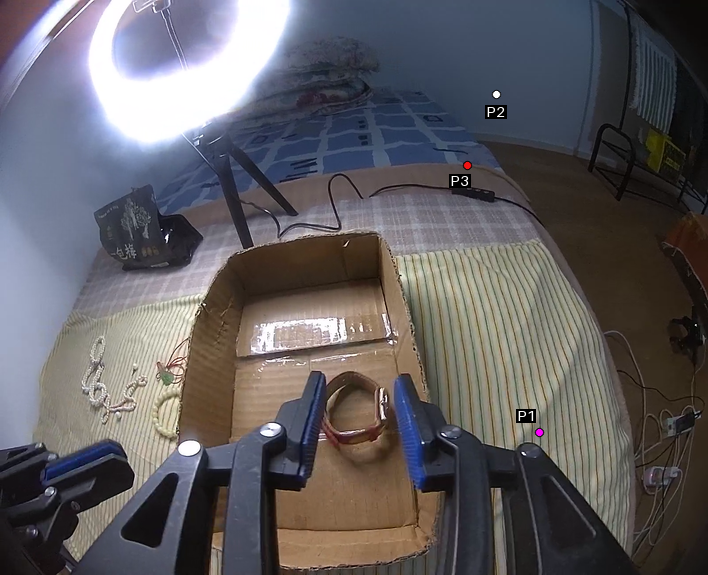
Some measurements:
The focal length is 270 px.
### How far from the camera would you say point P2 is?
1049 millimeters

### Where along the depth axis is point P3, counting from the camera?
452 millimeters

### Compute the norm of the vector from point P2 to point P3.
1265 millimeters

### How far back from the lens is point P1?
176 millimeters

